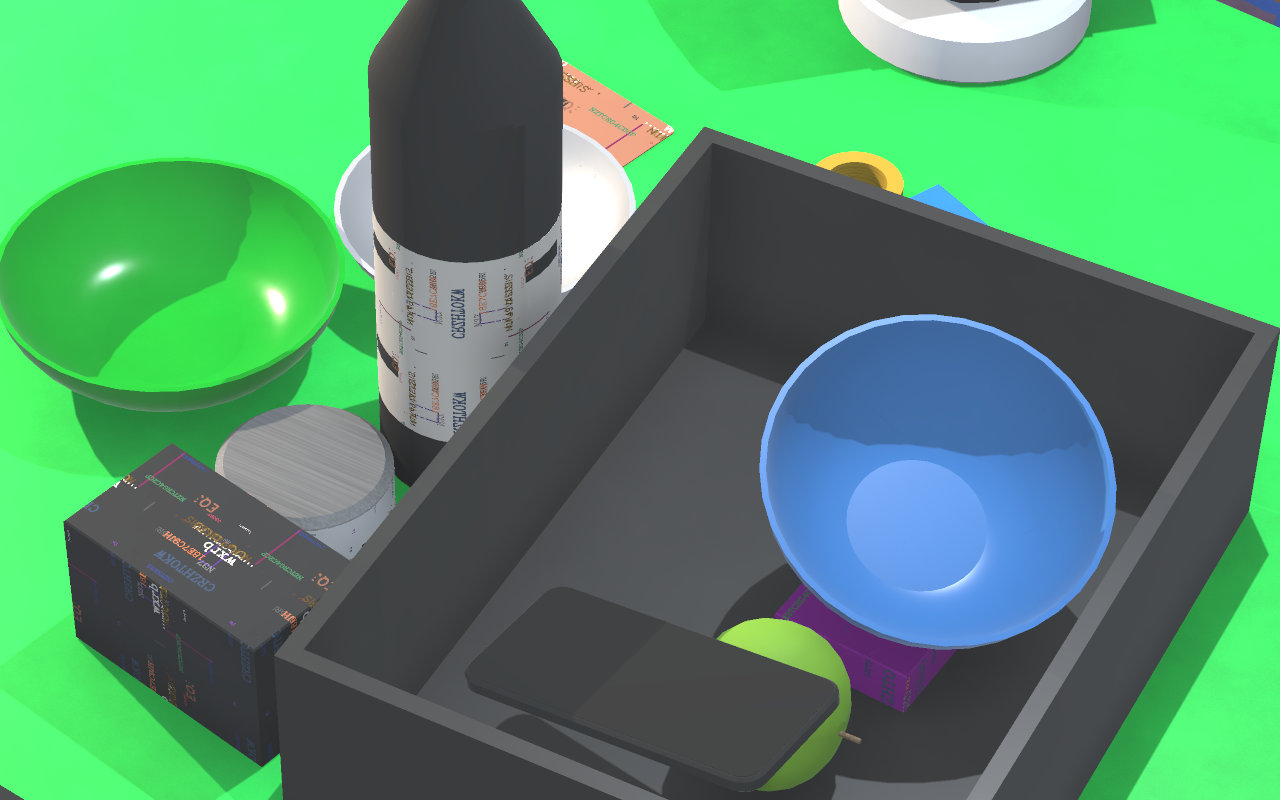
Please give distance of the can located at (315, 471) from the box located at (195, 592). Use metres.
0.14 m
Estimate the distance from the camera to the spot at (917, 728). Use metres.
1.85 m
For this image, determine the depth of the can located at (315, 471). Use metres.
1.91 m
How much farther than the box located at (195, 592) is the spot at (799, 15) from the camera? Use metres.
0.43 m
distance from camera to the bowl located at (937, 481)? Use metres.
1.89 m
